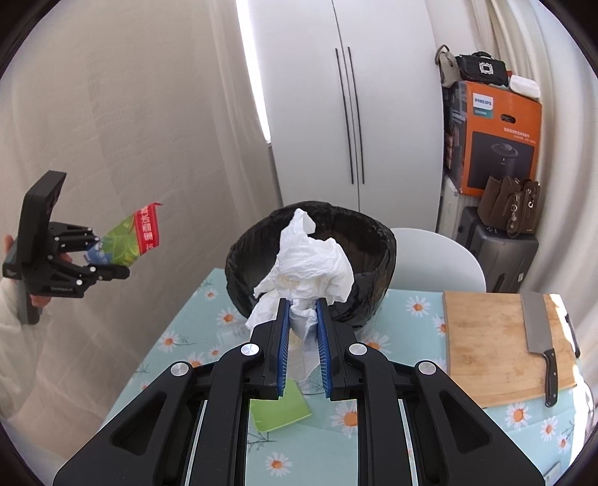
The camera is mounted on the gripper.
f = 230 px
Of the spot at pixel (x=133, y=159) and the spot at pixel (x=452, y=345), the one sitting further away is the spot at pixel (x=133, y=159).
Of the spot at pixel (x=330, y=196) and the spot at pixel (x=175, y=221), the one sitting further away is the spot at pixel (x=330, y=196).
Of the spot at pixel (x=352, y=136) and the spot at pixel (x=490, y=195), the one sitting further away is the spot at pixel (x=352, y=136).
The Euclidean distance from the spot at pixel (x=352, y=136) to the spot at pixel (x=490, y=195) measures 76 centimetres.
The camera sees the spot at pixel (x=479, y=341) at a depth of 29 centimetres.
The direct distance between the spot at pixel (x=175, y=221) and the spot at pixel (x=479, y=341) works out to 90 centimetres.
